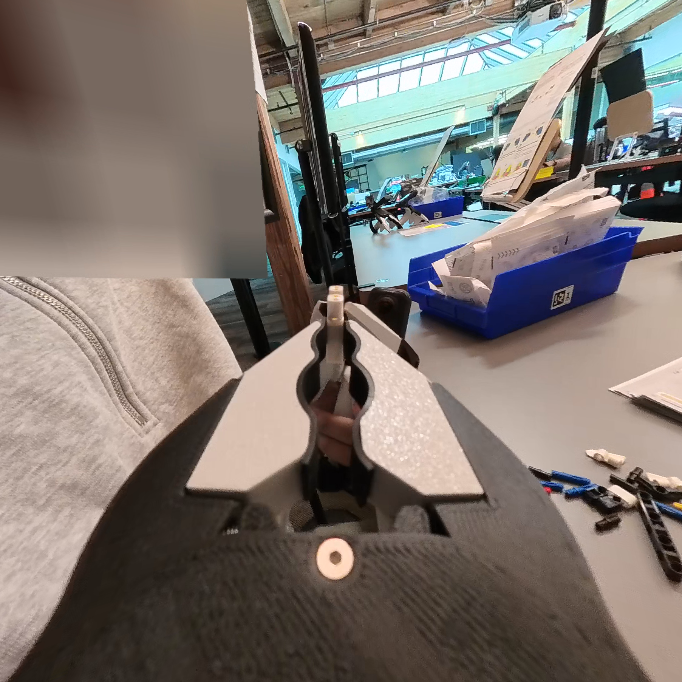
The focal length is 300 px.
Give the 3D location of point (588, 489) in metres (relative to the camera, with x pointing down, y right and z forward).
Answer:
(0.109, 0.181, 0.223)

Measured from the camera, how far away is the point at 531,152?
3.310 ft

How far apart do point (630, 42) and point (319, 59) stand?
488.9 cm

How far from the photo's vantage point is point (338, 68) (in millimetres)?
5076

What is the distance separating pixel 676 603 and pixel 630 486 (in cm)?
7.3

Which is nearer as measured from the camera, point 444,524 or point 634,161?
point 444,524

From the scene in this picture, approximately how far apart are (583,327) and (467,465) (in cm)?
48.9

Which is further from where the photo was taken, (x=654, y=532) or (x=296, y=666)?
(x=654, y=532)

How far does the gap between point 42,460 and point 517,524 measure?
19.2cm

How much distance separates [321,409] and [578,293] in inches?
18.68

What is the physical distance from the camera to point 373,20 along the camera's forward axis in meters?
4.528

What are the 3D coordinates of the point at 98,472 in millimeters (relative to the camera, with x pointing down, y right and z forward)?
(69, -128, 157)

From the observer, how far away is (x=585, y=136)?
4.150 feet

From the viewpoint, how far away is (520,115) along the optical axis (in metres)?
1.177

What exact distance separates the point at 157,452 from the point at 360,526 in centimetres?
22.4

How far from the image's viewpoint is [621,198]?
271.1cm

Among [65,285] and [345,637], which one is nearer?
[345,637]

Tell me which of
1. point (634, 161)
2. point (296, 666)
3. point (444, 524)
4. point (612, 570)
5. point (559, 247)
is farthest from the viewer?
point (634, 161)

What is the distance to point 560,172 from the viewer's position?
340.6 centimetres

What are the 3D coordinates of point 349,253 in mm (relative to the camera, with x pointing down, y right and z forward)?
(-484, 45, 1707)

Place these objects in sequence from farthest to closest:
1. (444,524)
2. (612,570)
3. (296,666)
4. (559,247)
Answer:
(559,247)
(612,570)
(444,524)
(296,666)

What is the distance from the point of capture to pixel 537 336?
44.1 cm

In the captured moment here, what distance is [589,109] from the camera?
48.62 inches
